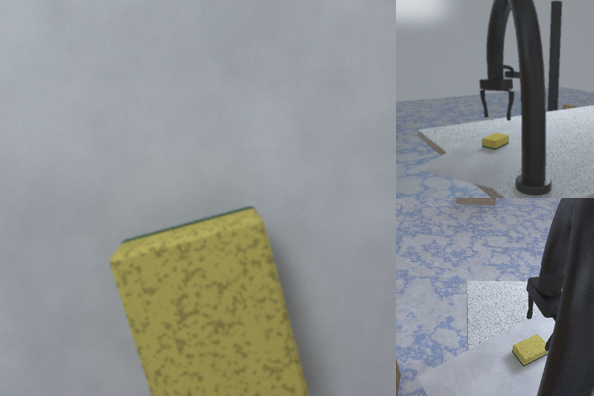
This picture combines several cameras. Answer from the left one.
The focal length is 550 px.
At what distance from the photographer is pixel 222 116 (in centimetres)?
22.6

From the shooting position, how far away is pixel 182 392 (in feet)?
0.681

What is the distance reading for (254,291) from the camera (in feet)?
0.665

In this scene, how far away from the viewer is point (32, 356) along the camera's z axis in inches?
9.42

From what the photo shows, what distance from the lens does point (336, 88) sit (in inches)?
8.83

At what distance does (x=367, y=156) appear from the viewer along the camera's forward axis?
0.227 meters

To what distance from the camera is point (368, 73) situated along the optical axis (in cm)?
22.3

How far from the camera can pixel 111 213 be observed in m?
0.231

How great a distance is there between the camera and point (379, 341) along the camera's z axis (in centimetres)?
23.7
